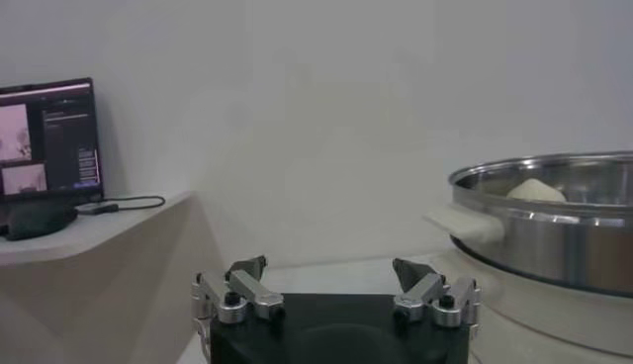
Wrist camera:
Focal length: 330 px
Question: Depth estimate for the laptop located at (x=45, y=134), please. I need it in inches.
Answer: From where the picture was taken, the laptop located at (x=45, y=134) is about 26.7 inches away.

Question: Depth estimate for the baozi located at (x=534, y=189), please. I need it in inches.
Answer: From where the picture was taken, the baozi located at (x=534, y=189) is about 17.2 inches away.

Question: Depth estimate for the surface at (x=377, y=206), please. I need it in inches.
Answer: From where the picture was taken, the surface at (x=377, y=206) is about 27.9 inches away.

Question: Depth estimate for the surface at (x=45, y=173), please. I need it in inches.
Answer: From where the picture was taken, the surface at (x=45, y=173) is about 26.7 inches away.

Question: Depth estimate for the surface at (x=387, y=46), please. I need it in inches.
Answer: From where the picture was taken, the surface at (x=387, y=46) is about 26.0 inches away.

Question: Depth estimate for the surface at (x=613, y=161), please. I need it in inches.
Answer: From where the picture was taken, the surface at (x=613, y=161) is about 17.0 inches away.

